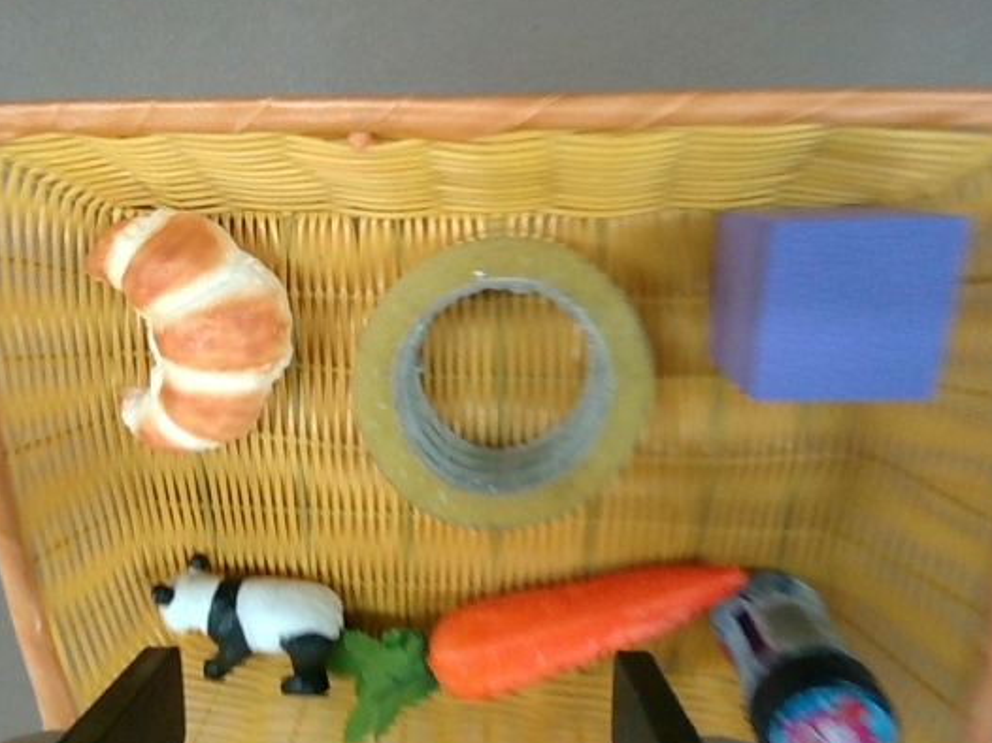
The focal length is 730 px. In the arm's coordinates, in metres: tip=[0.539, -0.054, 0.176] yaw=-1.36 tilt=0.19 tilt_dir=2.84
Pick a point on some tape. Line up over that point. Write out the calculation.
Tape: at (464, 483)
Going straight down, the gripper lands at: (446, 497)
Offset right in the picture ≈ 0.007 m
Offset up in the picture ≈ 0.004 m
Picture right, in the arm's axes = (cos(yaw), sin(yaw)) = (cos(-1.36), sin(-1.36)) = (0.209, -0.978)
Picture up, in the arm's axes = (-sin(yaw), cos(yaw)) = (0.978, 0.209)
Move = offset right × picture right + offset up × picture up = 0.007 × (0.209, -0.978) + 0.004 × (0.978, 0.209) = (0.005, -0.006) m
Goal = tip + move = (0.539, -0.054) + (0.005, -0.006) = (0.544, -0.060) m
Length of the move = √(0.005² + (-0.006)²) = 0.008 m
Already lined up (within 0.02 m)? 0.008 < 0.02, so yes
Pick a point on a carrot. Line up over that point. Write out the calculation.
Carrot: at (502, 643)
Going straight down, the gripper lands at: (446, 497)
Offset right in the picture ≈ 0.021 m
Offset up in the picture ≈ -0.077 m
Picture right, in the arm's axes = (cos(yaw), sin(yaw)) = (cos(-1.36), sin(-1.36)) = (0.209, -0.978)
Picture up, in the arm's axes = (-sin(yaw), cos(yaw)) = (0.978, 0.209)
Move = offset right × picture right + offset up × picture up = 0.021 × (0.209, -0.978) + (-0.077) × (0.978, 0.209) = (-0.071, -0.037) m
Goal = tip + move = (0.539, -0.054) + (-0.071, -0.037) = (0.468, -0.091) m
Length of the move = √((-0.071)² + (-0.037)²) = 0.080 m
Already lined up (within 0.02 m)? 0.080 ≥ 0.02, so no
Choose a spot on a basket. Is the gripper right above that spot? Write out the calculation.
Basket: at (904, 504)
Going straight down, the gripper lands at: (446, 497)
Offset right in the picture ≈ 0.185 m
Offset up in the picture ≈ -0.012 m
Picture right, in the arm's axes = (cos(yaw), sin(yaw)) = (cos(-1.36), sin(-1.36)) = (0.209, -0.978)
Picture up, in the arm's axes = (-sin(yaw), cos(yaw)) = (0.978, 0.209)
Move = offset right × picture right + offset up × picture up = 0.185 × (0.209, -0.978) + (-0.012) × (0.978, 0.209) = (0.027, -0.183) m
Goal = tip + move = (0.539, -0.054) + (0.027, -0.183) = (0.566, -0.237) m
Length of the move = √(0.027² + (-0.183)²) = 0.185 m
Lined up (within 0.02 m)? 0.185 ≥ 0.02, so no
